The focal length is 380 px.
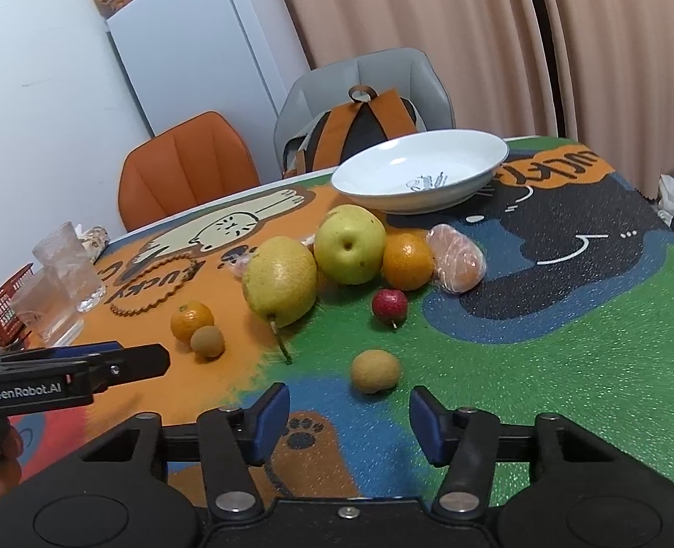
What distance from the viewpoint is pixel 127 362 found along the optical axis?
178mm

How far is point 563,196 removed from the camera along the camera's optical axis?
0.33 metres

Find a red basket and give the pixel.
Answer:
(2,302)

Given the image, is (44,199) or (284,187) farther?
(44,199)

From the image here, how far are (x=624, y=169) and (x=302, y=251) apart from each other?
1790mm

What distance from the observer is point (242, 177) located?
1137 mm

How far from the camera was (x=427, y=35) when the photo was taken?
1272 millimetres

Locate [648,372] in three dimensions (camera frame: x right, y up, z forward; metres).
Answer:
(0.174, -0.051, 0.154)

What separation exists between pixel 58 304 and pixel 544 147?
0.68 metres

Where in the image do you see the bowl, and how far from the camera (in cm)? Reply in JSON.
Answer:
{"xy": [422, 169], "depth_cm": 45.7}

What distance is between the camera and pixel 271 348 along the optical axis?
0.28 m

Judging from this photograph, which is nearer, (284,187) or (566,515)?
(566,515)

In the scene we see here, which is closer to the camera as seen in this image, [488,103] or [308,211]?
[308,211]

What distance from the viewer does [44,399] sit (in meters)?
0.12

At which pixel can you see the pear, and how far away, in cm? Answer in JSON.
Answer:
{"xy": [279, 287], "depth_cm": 26.5}

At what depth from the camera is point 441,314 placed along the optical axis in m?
0.25

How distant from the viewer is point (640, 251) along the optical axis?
23.0 cm

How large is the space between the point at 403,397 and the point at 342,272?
10.6 centimetres

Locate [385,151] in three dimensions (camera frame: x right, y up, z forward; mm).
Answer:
(63, 163, 485)

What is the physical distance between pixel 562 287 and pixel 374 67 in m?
0.83
